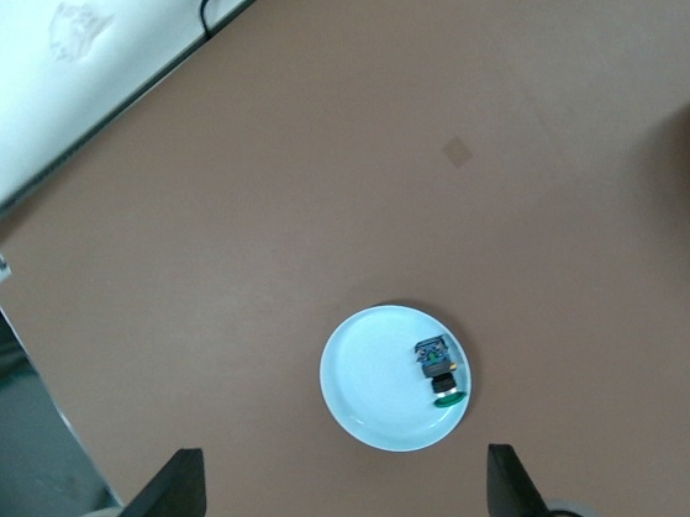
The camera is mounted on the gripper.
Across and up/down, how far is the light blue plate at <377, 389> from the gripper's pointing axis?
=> right by 0.7 cm, down by 11.8 cm
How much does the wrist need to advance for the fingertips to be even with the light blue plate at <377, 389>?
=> 42.3 cm
